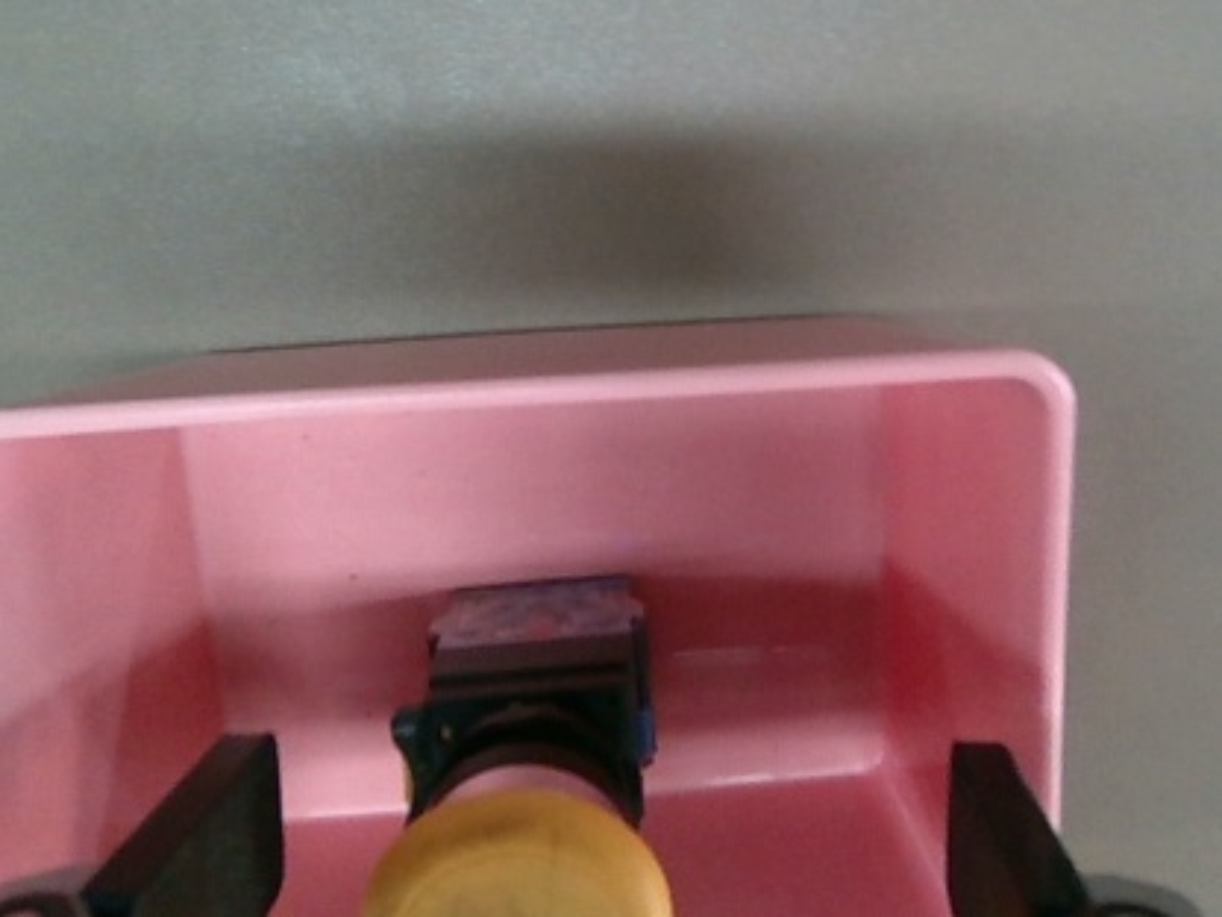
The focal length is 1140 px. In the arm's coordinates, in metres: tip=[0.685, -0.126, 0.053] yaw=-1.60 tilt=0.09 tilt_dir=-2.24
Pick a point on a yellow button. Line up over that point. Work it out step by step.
Yellow button: at (521, 909)
Spot straight below the gripper: (625, 771)
Error right in the image ≈ -0.013 m
Error up in the image ≈ -0.002 m
Image right, in the arm's axes = (cos(yaw), sin(yaw)) = (cos(-1.60), sin(-1.60)) = (-0.029, -1.000)
Image up, in the arm's axes = (-sin(yaw), cos(yaw)) = (1.000, -0.029)
Move = error right * image right + error up * image up = -0.013 * (-0.029, -1.000) + (-0.002) * (1.000, -0.029) = (-0.002, 0.013) m
Target = tip + move = (0.685, -0.126) + (-0.002, 0.013) = (0.683, -0.113) m
Distance to move = sqrt((-0.002)^2 + 0.013^2) = 0.013 m
Lined up already (within 0.02 m)? 0.013 < 0.02, so yes
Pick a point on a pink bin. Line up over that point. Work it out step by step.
Pink bin: at (160, 559)
Spot straight below the gripper: (625, 771)
Error right in the image ≈ -0.077 m
Error up in the image ≈ 0.022 m
Image right, in the arm's axes = (cos(yaw), sin(yaw)) = (cos(-1.60), sin(-1.60)) = (-0.029, -1.000)
Image up, in the arm's axes = (-sin(yaw), cos(yaw)) = (1.000, -0.029)
Move = error right * image right + error up * image up = -0.077 * (-0.029, -1.000) + 0.022 * (1.000, -0.029) = (0.024, 0.076) m
Target = tip + move = (0.685, -0.126) + (0.024, 0.076) = (0.709, -0.050) m
Distance to move = sqrt(0.024^2 + 0.076^2) = 0.080 m
Lined up already (within 0.02 m)? 0.080 >= 0.02, so no
